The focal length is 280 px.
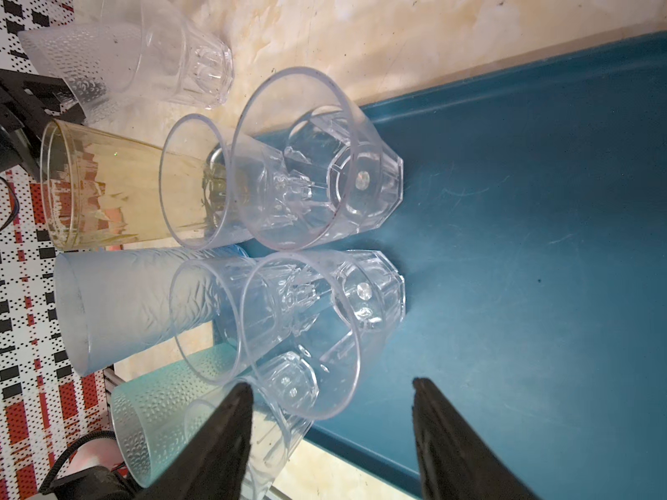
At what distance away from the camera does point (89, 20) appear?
455 millimetres

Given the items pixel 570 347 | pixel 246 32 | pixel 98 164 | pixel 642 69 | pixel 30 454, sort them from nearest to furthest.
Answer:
pixel 642 69
pixel 570 347
pixel 98 164
pixel 246 32
pixel 30 454

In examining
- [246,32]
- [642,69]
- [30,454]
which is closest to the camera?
[642,69]

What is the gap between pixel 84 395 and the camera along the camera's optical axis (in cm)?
57.4

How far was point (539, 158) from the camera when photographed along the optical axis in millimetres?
159

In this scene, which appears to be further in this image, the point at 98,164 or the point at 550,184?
the point at 98,164

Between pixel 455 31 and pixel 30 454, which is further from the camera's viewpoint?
pixel 30 454

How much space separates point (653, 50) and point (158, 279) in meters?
0.320

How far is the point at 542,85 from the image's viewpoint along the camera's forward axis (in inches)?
6.09

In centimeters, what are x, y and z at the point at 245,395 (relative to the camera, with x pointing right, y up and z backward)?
(-2.8, -4.3, -8.9)

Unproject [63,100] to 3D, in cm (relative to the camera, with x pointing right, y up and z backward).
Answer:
(-28.3, 14.7, -28.7)

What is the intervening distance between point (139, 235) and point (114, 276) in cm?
3.9

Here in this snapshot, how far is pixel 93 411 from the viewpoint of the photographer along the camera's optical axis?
1.924ft

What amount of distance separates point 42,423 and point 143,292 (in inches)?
22.76

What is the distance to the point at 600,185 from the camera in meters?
0.147

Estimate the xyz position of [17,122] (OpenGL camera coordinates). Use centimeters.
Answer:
(-26.8, 10.1, -23.1)

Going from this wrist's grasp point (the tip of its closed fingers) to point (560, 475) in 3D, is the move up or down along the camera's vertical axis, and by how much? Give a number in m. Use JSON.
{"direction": "down", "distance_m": 0.076}

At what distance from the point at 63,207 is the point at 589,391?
0.335m

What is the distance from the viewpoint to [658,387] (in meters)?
0.145

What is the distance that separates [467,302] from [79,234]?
0.862ft

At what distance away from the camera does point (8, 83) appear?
0.250 meters

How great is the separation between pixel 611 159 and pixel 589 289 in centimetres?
6.4

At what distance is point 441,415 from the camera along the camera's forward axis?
0.077 metres

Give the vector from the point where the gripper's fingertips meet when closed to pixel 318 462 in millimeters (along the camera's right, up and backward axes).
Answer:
(-14, -143, -180)

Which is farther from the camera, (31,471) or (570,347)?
(31,471)

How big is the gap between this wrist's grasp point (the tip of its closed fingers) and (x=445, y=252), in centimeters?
13.2

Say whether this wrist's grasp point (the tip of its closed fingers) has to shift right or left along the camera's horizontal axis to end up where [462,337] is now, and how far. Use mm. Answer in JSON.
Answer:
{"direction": "right", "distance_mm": 88}
